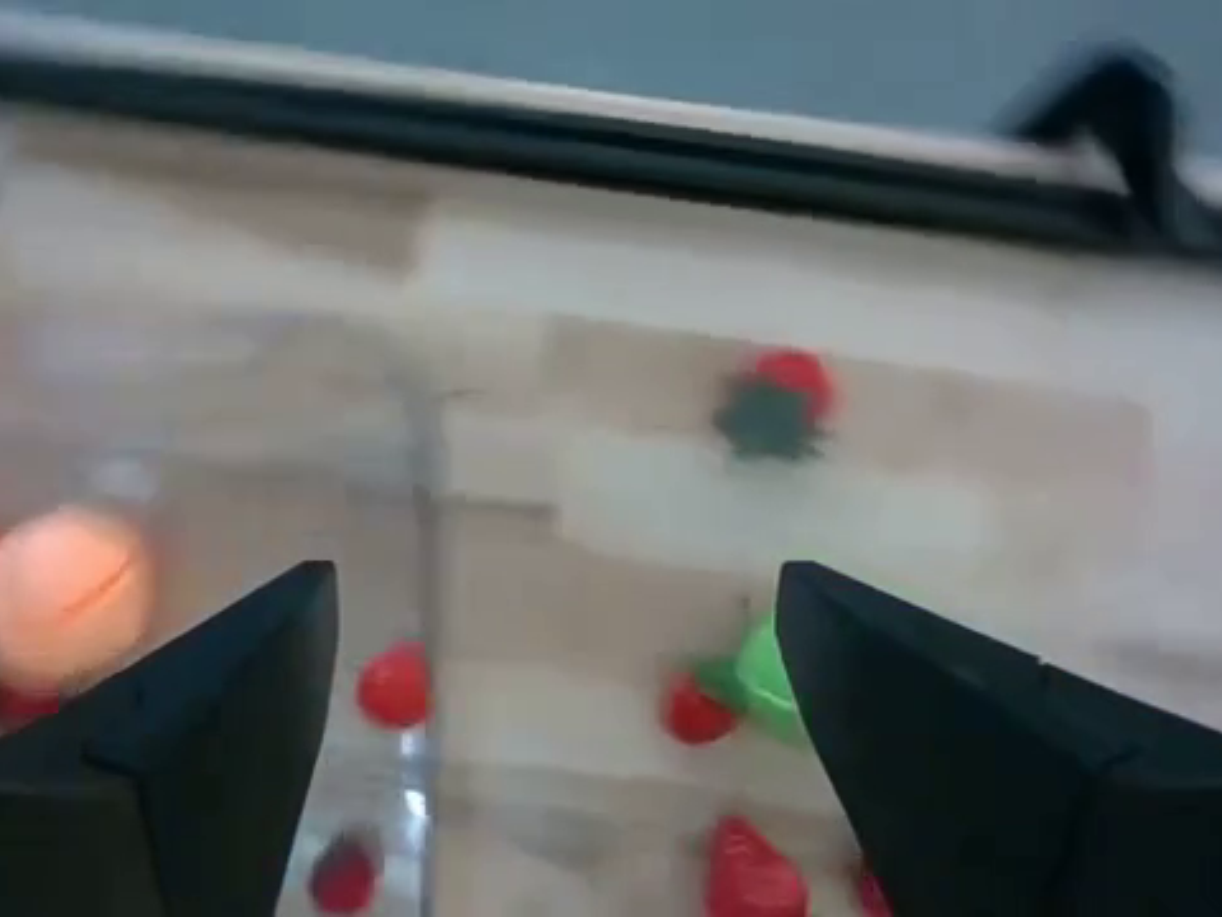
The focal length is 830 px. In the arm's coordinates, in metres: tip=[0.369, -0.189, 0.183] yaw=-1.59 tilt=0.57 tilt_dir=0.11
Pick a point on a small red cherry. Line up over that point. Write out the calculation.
Small red cherry: pixel (390, 691)
Where the gripper would land: (578, 616)
Gap right in the picture ≈ -0.062 m
Gap up in the picture ≈ -0.025 m
Picture right, in the arm's axes = (cos(yaw), sin(yaw)) = (cos(-1.59), sin(-1.59)) = (-0.019, -1.000)
Picture up, in the arm's axes = (-sin(yaw), cos(yaw)) = (1.000, -0.019)
Move = gap right × picture right + gap up × picture up = -0.062 × (-0.019, -1.000) + (-0.025) × (1.000, -0.019) = (-0.024, 0.062) m
Target = tip + move = (0.369, -0.189) + (-0.024, 0.062) = (0.345, -0.127) m
Distance to move = √((-0.024)² + 0.062²) = 0.066 m
Lined up before moving (within 0.02 m)? 0.066 ≥ 0.02, so no
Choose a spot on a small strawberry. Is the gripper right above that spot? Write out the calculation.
Small strawberry: pixel (752, 877)
Where the gripper would land: (578, 616)
Gap right in the picture ≈ 0.053 m
Gap up in the picture ≈ -0.081 m
Picture right, in the arm's axes = (cos(yaw), sin(yaw)) = (cos(-1.59), sin(-1.59)) = (-0.019, -1.000)
Picture up, in the arm's axes = (-sin(yaw), cos(yaw)) = (1.000, -0.019)
Move = gap right × picture right + gap up × picture up = 0.053 × (-0.019, -1.000) + (-0.081) × (1.000, -0.019) = (-0.082, -0.051) m
Target = tip + move = (0.369, -0.189) + (-0.082, -0.051) = (0.287, -0.240) m
Distance to move = √((-0.082)² + (-0.051)²) = 0.097 m
Lined up (within 0.02 m)? 0.097 ≥ 0.02, so no
